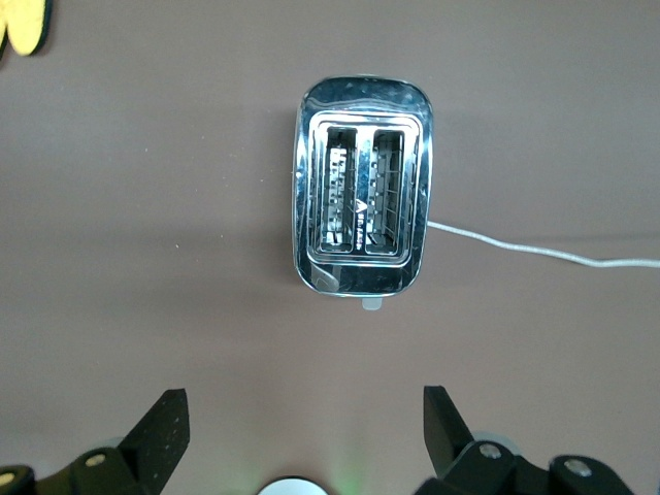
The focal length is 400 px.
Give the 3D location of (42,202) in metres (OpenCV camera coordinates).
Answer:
(-0.453, -0.073, 0.618)

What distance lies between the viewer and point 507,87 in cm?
60.1

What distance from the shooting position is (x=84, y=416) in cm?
68.9

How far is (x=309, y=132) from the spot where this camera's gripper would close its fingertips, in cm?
33.2

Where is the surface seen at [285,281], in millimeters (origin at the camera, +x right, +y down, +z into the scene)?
(-77, 52, 651)

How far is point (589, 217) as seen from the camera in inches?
25.12

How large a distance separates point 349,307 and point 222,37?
0.457 metres

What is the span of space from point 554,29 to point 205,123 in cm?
54.0

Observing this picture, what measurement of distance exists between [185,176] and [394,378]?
47.9 cm

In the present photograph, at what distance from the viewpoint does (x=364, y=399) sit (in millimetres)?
692

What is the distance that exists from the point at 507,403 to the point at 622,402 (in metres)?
0.205

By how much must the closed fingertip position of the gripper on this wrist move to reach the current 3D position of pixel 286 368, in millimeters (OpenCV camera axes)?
(-68, 144, 515)

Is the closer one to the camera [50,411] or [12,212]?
[12,212]

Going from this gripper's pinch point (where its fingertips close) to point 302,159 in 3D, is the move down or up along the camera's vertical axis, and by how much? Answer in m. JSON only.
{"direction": "up", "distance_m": 0.159}

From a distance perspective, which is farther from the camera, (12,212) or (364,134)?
(12,212)

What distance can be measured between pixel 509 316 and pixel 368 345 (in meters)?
0.242

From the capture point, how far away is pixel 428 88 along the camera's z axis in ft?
1.967

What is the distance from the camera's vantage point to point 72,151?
1.987 feet

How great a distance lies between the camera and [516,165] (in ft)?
2.041

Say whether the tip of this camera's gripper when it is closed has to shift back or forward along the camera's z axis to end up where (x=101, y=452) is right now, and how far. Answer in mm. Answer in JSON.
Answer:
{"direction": "back", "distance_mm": 58}

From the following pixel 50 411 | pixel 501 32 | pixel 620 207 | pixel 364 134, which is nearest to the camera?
pixel 364 134

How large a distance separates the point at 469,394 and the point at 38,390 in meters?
0.744

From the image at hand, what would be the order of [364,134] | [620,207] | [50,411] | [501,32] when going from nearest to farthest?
1. [364,134]
2. [501,32]
3. [620,207]
4. [50,411]

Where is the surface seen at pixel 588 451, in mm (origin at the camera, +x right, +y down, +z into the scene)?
(464, 366, 717)

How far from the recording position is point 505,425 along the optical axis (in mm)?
705

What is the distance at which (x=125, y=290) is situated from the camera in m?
0.649

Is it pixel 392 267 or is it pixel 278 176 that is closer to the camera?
pixel 392 267
